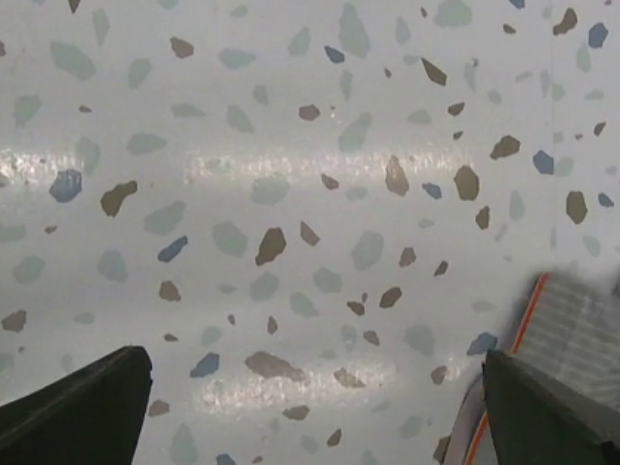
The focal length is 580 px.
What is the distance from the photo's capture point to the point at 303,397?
0.287m

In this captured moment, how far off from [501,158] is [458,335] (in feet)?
0.326

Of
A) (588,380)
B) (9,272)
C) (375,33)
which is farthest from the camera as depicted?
(588,380)

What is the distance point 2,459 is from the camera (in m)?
0.084

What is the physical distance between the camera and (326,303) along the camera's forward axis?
0.951 feet

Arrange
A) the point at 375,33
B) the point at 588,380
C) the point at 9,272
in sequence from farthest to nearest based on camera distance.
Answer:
1. the point at 588,380
2. the point at 375,33
3. the point at 9,272

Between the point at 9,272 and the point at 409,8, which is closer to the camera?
the point at 9,272

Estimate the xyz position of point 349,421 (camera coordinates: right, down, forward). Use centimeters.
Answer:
(2.0, 9.8, 29.2)

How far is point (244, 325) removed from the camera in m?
0.281

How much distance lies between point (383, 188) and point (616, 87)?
0.157 meters

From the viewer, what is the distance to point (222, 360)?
10.96 inches

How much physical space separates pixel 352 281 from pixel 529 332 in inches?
4.30

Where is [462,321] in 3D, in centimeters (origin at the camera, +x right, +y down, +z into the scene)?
(8.3, 4.8, 30.6)

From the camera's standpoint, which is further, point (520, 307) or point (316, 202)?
point (520, 307)

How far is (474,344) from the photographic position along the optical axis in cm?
30.8

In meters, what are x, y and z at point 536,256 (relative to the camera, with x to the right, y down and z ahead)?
(0.128, 0.013, 0.316)

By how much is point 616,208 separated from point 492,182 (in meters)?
0.084

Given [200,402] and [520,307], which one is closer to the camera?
[200,402]

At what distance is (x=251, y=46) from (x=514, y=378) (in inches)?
8.43

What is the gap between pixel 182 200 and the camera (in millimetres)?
274

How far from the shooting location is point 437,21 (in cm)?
30.2

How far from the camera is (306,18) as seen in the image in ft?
0.942

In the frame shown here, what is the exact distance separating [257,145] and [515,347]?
17.8cm
